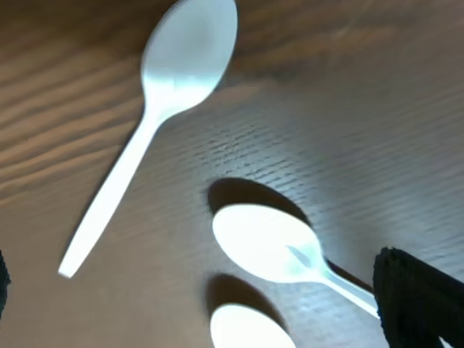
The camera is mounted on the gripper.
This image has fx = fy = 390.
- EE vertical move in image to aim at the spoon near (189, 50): Up.
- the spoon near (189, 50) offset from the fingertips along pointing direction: 11 centimeters.
